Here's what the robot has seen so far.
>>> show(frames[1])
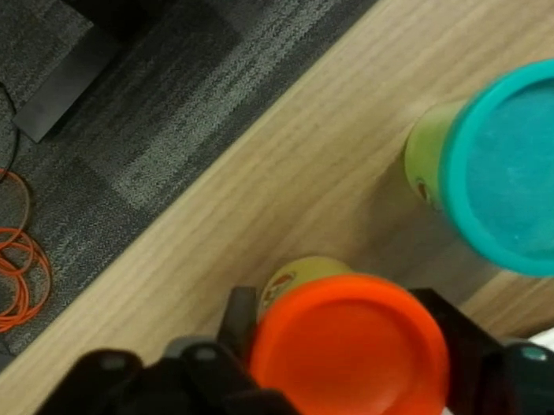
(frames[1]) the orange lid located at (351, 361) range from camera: 0.15 m
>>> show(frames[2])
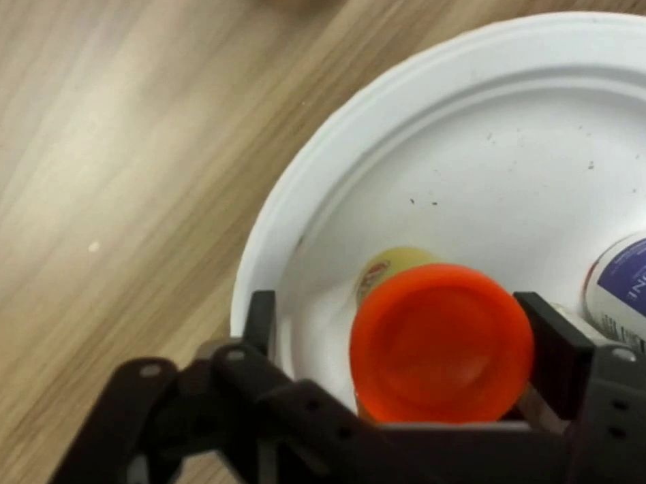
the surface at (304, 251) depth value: 0.18 m
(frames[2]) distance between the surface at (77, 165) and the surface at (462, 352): 0.14 m
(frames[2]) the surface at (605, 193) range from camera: 0.19 m
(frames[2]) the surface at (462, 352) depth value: 0.14 m
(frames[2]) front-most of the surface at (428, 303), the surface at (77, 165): The surface at (428, 303)
